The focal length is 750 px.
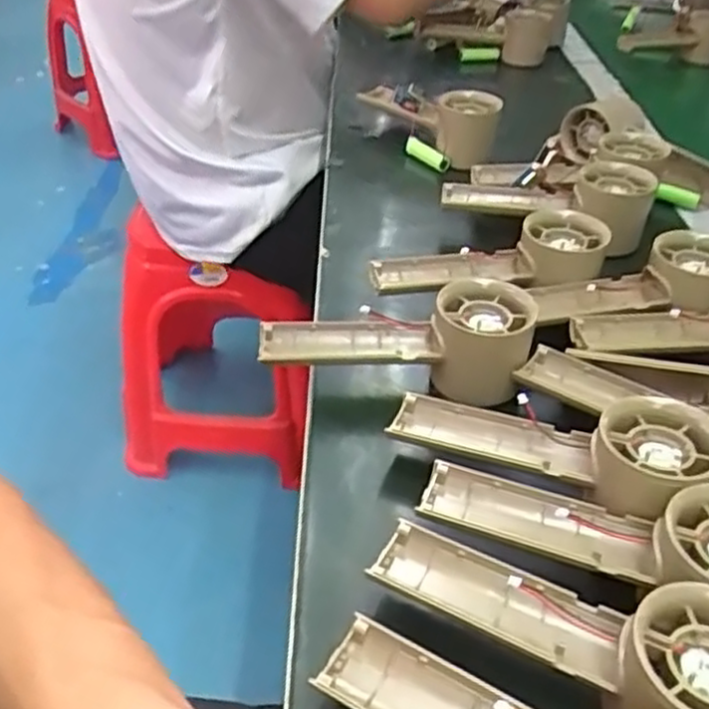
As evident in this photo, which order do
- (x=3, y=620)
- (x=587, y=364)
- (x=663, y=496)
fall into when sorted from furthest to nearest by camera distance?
(x=587, y=364), (x=663, y=496), (x=3, y=620)

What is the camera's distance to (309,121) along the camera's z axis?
1026 millimetres

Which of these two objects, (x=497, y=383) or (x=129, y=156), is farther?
(x=129, y=156)

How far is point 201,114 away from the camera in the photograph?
3.095 feet

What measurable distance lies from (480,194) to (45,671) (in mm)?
473

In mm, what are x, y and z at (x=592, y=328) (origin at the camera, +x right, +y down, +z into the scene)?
(148, -16, 466)

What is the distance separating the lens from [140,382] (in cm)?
133.5

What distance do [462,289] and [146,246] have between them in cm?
83.5

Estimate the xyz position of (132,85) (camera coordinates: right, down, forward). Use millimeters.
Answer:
(-274, -333, 929)

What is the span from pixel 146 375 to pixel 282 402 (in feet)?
0.79

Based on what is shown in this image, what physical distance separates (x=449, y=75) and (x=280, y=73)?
236mm

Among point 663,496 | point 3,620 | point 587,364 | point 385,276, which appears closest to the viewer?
point 3,620

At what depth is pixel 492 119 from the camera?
0.68 m

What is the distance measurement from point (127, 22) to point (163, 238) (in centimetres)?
34.1

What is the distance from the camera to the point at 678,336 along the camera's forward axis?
0.46 m

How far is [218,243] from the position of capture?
1.04 m

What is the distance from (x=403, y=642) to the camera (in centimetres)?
28.8

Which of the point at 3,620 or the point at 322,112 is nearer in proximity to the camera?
the point at 3,620

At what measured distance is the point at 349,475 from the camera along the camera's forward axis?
39.8 cm

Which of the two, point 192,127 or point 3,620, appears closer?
point 3,620

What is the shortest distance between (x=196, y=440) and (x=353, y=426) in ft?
3.04

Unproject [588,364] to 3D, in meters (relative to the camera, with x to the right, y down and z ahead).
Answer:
(0.132, 0.006, 0.426)

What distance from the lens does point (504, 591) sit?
0.31 m
